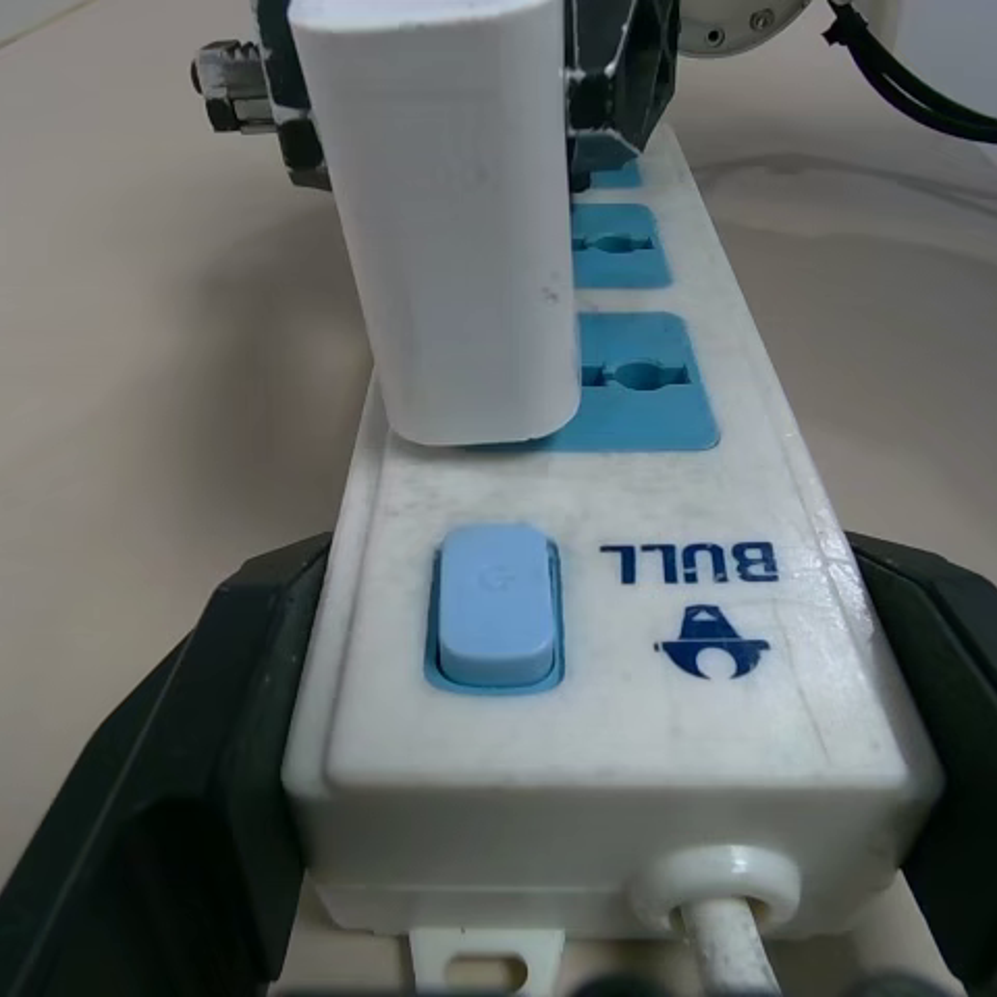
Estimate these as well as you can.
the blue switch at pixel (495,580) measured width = 1.1 centimeters
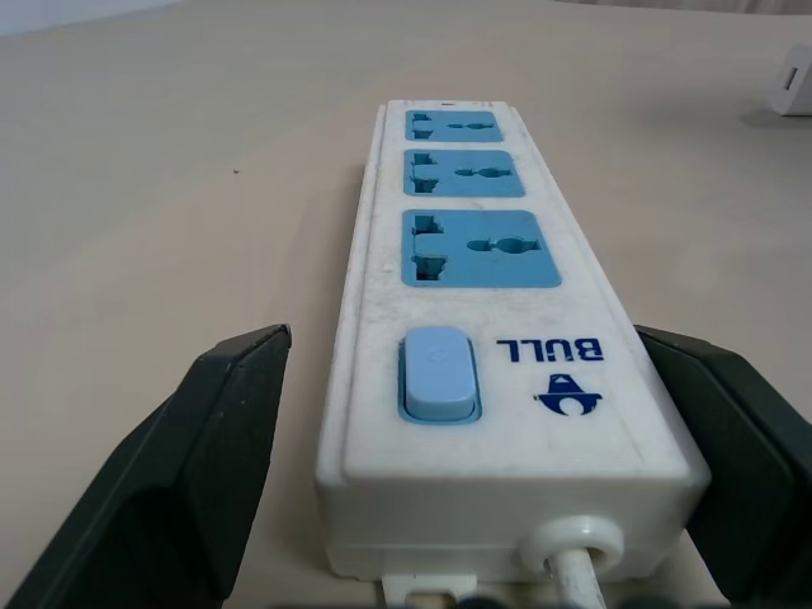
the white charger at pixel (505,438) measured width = 5.5 centimeters
